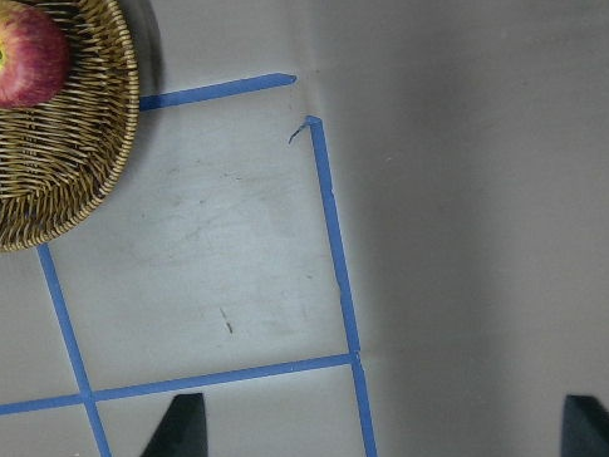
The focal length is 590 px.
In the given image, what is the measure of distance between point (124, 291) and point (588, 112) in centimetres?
39.3

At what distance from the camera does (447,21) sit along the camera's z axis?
418 millimetres

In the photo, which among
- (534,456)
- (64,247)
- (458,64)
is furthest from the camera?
(534,456)

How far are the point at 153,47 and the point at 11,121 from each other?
12.3 centimetres

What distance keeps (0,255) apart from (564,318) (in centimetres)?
46.6

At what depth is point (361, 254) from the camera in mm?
472

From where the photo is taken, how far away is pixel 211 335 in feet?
1.643

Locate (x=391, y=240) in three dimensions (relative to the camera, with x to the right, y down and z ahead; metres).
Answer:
(0.069, 0.010, 0.468)

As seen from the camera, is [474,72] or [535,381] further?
[535,381]

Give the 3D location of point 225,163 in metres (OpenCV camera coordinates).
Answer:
(-0.061, -0.050, 0.457)

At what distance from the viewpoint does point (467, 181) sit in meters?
0.451

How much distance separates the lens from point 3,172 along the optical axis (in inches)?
18.19

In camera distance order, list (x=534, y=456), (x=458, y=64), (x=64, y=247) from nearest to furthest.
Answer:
(x=458, y=64) → (x=64, y=247) → (x=534, y=456)

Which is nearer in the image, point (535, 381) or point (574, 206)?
point (574, 206)

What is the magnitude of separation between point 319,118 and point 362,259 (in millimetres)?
118

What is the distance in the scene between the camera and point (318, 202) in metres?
0.463

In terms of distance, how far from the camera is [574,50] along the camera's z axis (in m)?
0.418

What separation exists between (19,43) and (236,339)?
274mm

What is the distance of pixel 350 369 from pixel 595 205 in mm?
240

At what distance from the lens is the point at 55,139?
0.455 meters

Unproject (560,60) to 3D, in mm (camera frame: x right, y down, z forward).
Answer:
(188, -123, 420)

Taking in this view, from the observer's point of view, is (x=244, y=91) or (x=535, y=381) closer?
(x=244, y=91)

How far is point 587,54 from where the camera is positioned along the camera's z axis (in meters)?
0.418
